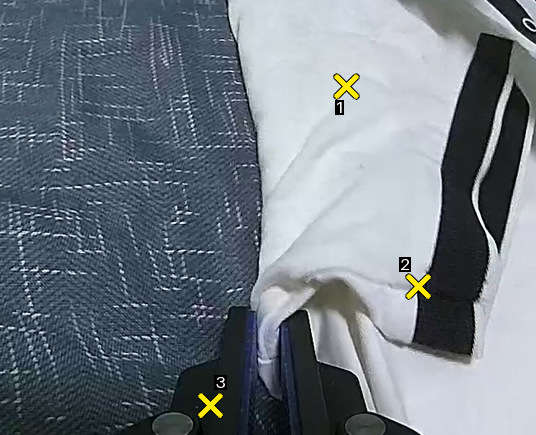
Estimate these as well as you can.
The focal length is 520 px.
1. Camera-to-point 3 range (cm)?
I'd say 9.7cm.
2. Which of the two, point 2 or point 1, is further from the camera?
Looks like point 1.
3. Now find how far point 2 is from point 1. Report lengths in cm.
7.8cm
